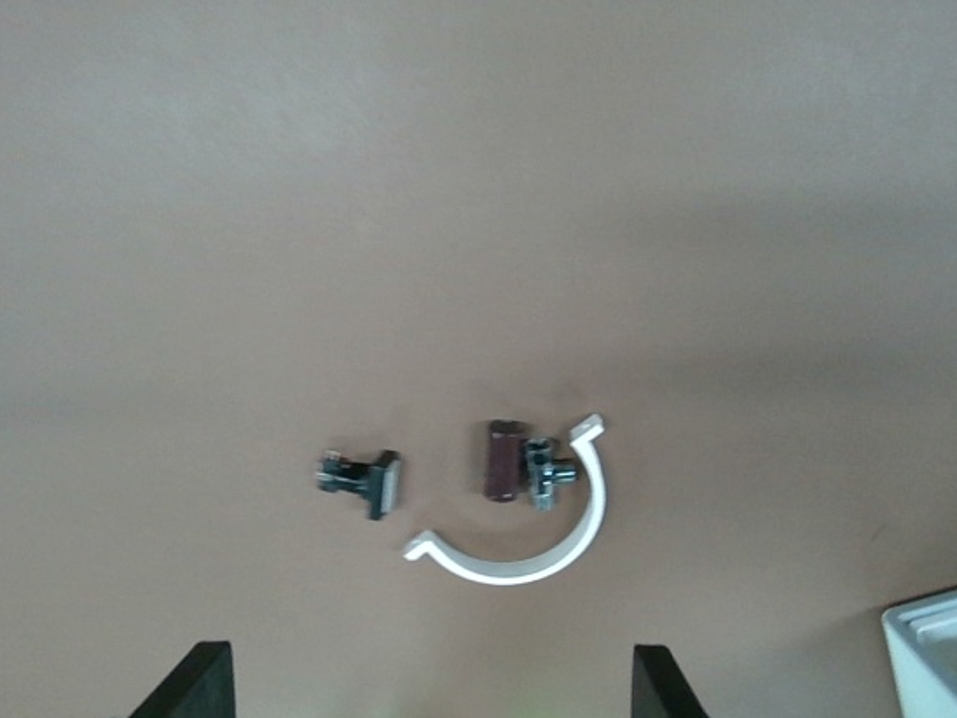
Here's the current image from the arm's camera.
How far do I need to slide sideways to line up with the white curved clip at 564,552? The lateral shift required before the jaws line up with the white curved clip at 564,552 is 0.085 metres right.
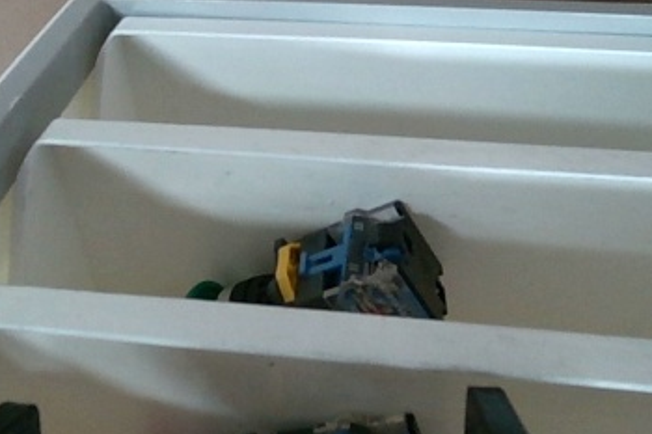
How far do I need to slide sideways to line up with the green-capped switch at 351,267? The lateral shift required before the jaws line up with the green-capped switch at 351,267 is 0.025 metres right.
